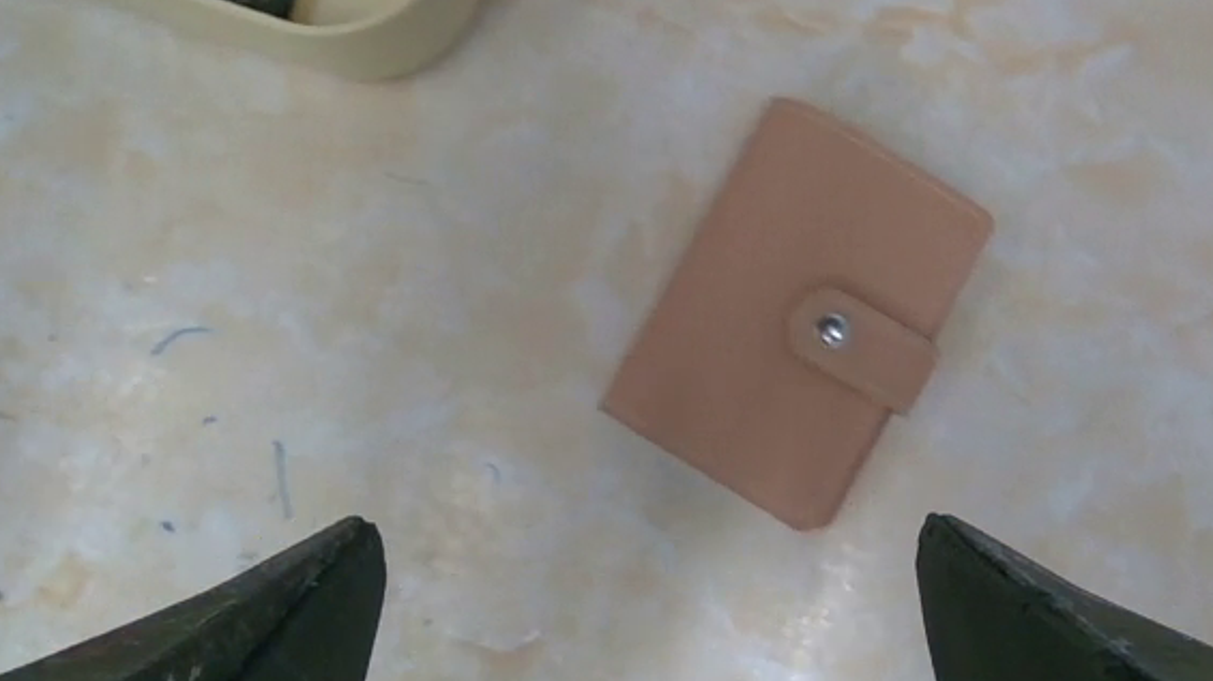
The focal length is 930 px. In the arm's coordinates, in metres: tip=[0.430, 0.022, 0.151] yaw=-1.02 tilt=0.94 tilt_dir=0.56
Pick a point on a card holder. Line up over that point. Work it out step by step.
Card holder: at (778, 359)
Where the gripper would land: (663, 506)
Error right in the picture ≈ 0.032 m
Error up in the picture ≈ 0.043 m
Picture right, in the arm's axes = (cos(yaw), sin(yaw)) = (cos(-1.02), sin(-1.02)) = (0.523, -0.852)
Picture up, in the arm's axes = (-sin(yaw), cos(yaw)) = (0.852, 0.523)
Move = error right × picture right + error up × picture up = 0.032 × (0.523, -0.852) + 0.043 × (0.852, 0.523) = (0.053, -0.005) m
New position = tip + move = (0.430, 0.022) + (0.053, -0.005) = (0.483, 0.017) m
Distance to move = √(0.053² + (-0.005)²) = 0.053 m
Lined up before the move (within 0.02 m)? 0.053 ≥ 0.02, so no
